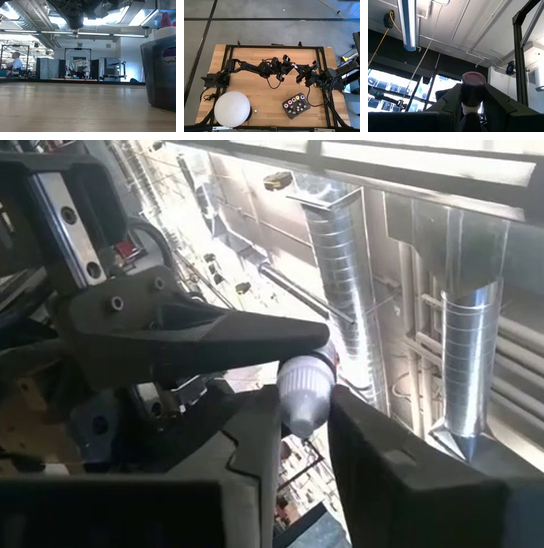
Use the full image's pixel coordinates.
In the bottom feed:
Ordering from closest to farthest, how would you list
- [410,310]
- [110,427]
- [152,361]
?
[152,361] < [110,427] < [410,310]

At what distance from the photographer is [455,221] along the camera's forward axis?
5.314 feet

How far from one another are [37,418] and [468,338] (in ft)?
7.49

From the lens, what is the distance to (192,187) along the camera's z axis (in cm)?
416.5

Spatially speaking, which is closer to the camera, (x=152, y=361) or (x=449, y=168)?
(x=152, y=361)

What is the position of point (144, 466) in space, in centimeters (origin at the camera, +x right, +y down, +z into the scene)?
(-5.4, 5.2, 15.6)

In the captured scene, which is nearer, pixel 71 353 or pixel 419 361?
pixel 71 353

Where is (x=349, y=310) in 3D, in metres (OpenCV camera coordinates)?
(0.642, -0.277, 3.057)

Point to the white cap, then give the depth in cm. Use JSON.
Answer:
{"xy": [308, 400], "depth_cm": 9.5}

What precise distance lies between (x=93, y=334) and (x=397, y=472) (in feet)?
0.35

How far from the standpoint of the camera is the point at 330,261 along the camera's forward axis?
279.7 cm

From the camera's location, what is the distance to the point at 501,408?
8.447ft

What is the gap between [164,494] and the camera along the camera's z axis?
0.04 metres

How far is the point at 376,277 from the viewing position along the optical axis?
298.8cm

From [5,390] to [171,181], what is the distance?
454.6 centimetres

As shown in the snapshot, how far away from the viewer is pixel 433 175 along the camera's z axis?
130.7cm

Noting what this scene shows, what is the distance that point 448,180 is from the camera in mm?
1266

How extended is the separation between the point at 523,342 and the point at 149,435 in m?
2.49
